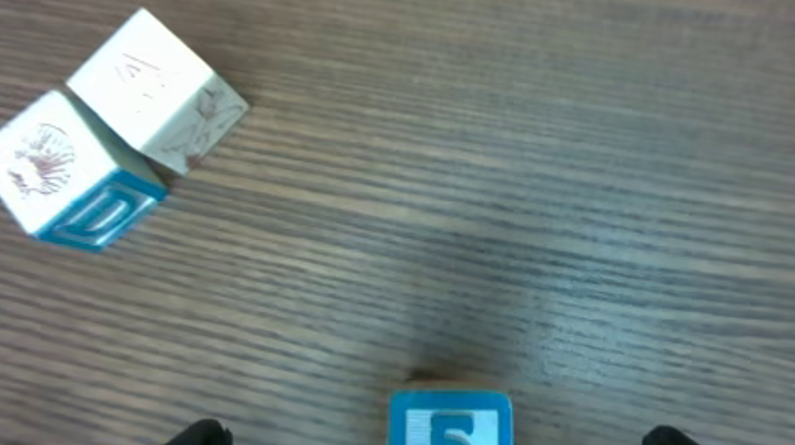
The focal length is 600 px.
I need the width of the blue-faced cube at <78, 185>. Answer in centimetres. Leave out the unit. 3.3
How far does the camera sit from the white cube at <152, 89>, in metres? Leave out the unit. 0.164
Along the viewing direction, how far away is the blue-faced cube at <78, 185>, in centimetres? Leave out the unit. 16.0
